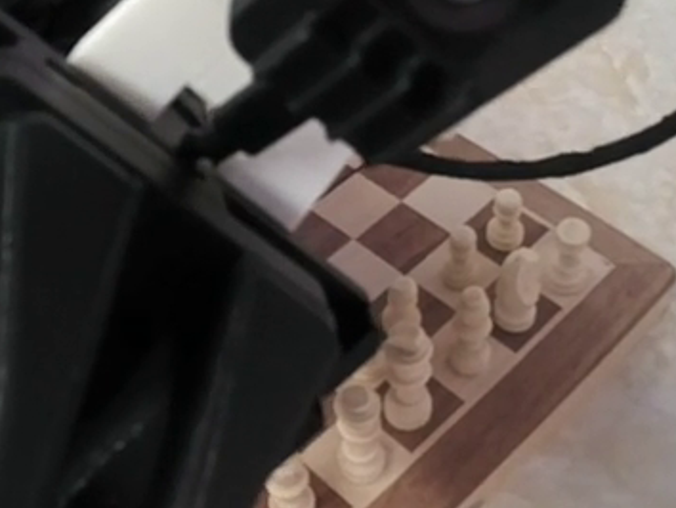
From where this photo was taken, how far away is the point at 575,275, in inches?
15.7
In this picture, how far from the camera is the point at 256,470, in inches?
5.2
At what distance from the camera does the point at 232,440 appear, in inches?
5.2
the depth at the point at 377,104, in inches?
5.6
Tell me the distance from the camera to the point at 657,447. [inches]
15.0
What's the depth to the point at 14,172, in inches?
4.9
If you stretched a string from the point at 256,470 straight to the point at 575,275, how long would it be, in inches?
11.4
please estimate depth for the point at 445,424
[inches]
14.5
